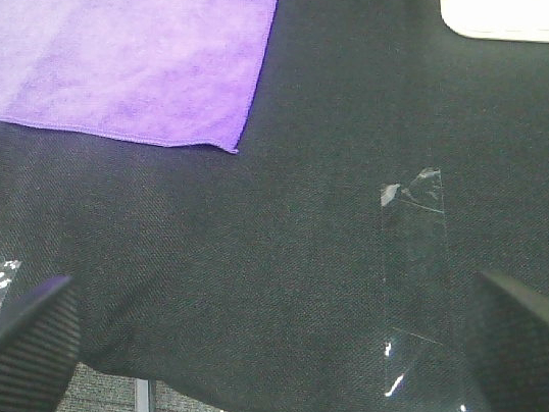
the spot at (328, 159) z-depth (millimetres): 393
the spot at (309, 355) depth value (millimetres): 321
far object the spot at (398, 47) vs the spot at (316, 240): spot at (398, 47)
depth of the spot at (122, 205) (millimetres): 380
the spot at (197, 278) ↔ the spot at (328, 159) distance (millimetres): 134
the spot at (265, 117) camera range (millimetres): 418
